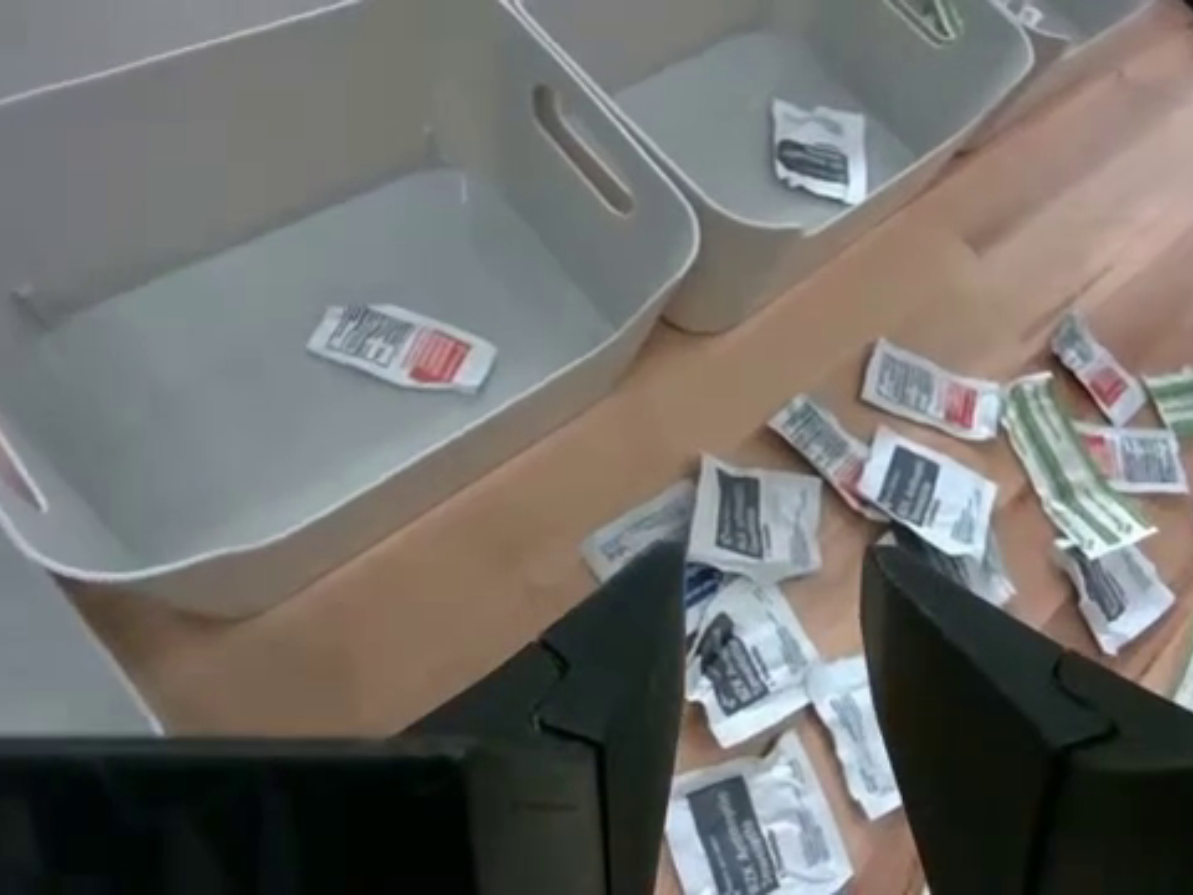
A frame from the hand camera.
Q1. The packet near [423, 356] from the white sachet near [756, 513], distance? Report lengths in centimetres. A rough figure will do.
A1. My estimate is 14 cm.

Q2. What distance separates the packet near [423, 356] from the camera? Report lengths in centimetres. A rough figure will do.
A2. Depth: 30 cm.

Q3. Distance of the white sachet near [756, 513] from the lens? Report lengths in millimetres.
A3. Approximately 305 mm.

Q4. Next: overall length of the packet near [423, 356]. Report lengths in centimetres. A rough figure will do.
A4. 6 cm, roughly.

